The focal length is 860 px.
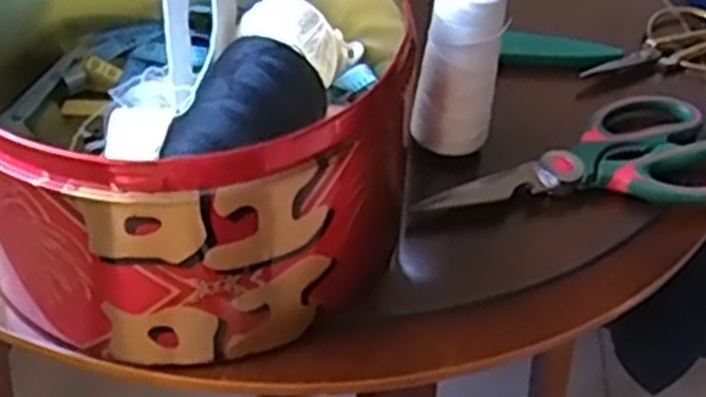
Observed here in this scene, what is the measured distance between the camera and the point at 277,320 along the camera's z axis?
36.6 cm

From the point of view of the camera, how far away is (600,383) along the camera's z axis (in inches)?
42.29

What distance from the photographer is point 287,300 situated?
1.192 feet

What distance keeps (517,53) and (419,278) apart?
160 millimetres

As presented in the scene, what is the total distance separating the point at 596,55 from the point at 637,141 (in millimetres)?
96

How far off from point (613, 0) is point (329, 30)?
33.8 cm

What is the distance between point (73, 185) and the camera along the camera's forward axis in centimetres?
30.1

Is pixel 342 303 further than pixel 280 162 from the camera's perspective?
Yes

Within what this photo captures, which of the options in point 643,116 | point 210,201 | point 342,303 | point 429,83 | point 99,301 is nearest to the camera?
point 210,201

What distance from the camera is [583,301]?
0.419m

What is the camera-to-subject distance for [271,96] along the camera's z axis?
0.380 metres

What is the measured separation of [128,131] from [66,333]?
9.4cm

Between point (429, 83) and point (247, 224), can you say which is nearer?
point (247, 224)

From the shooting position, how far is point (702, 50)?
0.579 metres

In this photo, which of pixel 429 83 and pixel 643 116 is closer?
pixel 429 83

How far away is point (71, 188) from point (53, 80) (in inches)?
6.39

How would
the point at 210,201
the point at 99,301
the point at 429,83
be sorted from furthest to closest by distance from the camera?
1. the point at 429,83
2. the point at 99,301
3. the point at 210,201

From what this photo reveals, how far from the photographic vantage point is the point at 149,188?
29.8cm

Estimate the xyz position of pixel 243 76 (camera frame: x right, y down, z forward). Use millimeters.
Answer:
(-49, -54, 382)

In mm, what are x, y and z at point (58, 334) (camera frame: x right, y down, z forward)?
(-130, 60, 375)

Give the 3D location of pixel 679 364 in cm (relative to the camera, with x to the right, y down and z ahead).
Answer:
(38.3, 19.6, 101.5)

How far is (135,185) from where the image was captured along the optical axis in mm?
297
